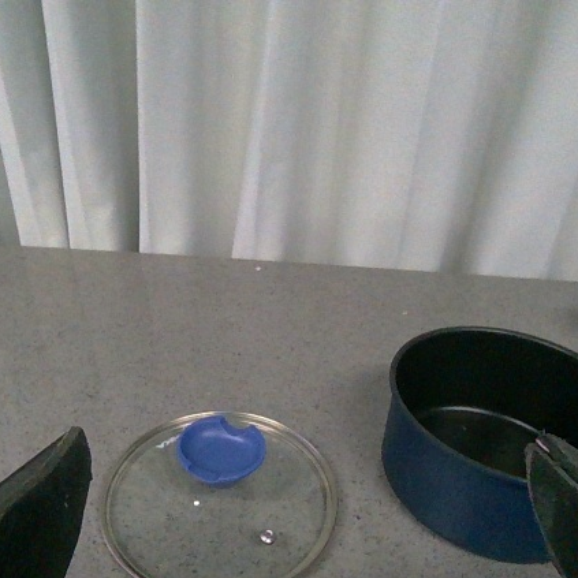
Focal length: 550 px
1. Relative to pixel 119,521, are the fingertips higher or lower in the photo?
higher
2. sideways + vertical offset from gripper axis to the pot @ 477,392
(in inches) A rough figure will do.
right: 7 / down: 8
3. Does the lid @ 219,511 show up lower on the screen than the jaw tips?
yes
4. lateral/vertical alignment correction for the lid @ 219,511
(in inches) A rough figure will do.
left: 1 / down: 9
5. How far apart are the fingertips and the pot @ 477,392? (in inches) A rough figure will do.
16
